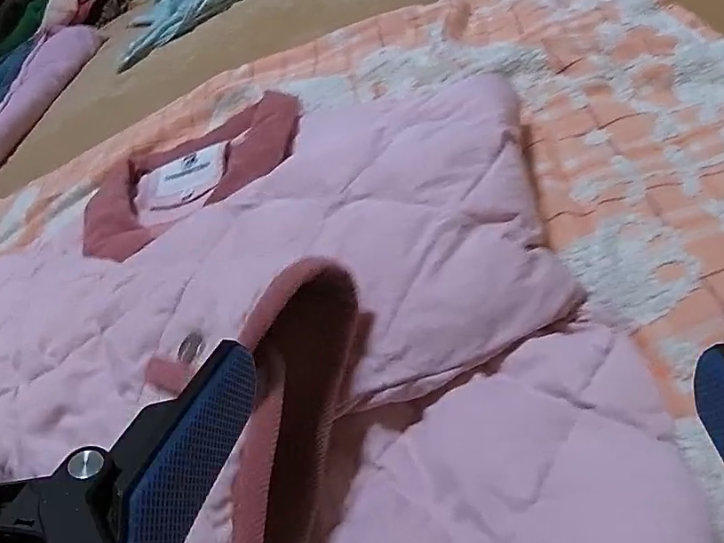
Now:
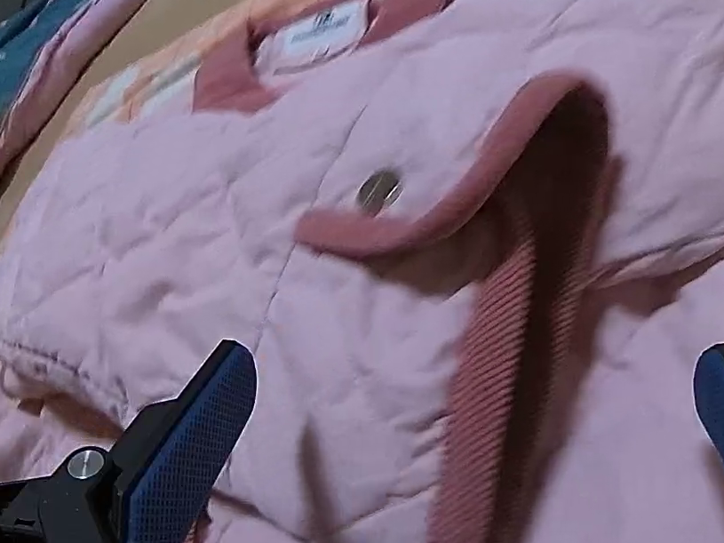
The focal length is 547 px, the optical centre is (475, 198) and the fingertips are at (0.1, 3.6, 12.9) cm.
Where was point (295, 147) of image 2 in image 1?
[146, 305]
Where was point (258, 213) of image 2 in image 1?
[122, 356]
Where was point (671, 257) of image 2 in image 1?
[408, 389]
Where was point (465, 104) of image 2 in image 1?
[246, 285]
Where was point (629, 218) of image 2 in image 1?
[375, 360]
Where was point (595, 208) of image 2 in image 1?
[346, 354]
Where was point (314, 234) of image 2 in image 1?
[156, 376]
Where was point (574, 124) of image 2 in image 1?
[329, 293]
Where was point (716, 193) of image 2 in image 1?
[441, 340]
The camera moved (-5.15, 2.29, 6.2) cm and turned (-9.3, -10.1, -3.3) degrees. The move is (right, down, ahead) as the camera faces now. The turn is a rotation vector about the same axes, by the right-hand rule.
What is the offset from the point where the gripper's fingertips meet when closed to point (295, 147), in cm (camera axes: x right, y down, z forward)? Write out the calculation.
Match in image 1: (146, 305)
Lens distortion: too large to triangulate
Depth by eye ≈ 20.2 cm
Right of the camera ≈ -6.9 cm
Down from the camera ≈ -2.0 cm
Offset = (right, down, depth) - fingertips = (-6.9, -2.0, 20.2) - (0.1, 3.6, 12.9) = (-7.0, -5.6, 7.3) cm
Would the fingertips close on that exact spot? no
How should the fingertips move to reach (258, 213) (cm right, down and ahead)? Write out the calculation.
Match in image 1: (122, 356)
Lens distortion: too large to triangulate
Depth by eye ≈ 18.1 cm
Right of the camera ≈ -7.6 cm
Down from the camera ≈ 0.6 cm
Offset = (right, down, depth) - fingertips = (-7.6, 0.6, 18.1) - (0.1, 3.6, 12.9) = (-7.7, -3.0, 5.2) cm
Would the fingertips close on that exact spot? no
